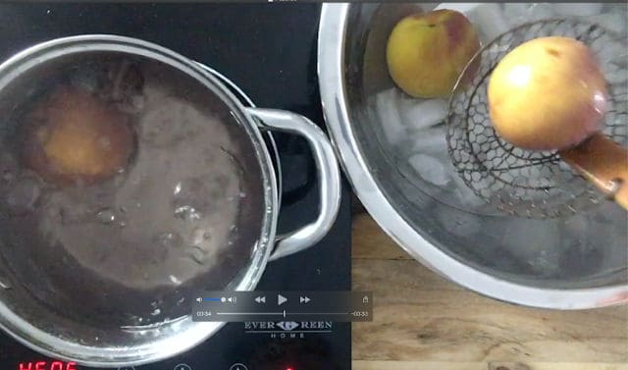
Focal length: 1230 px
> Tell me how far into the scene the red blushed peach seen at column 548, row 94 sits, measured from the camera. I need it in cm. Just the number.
74.5
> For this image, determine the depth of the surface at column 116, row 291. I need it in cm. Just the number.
82.0
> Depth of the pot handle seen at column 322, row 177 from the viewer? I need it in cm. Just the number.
77.9
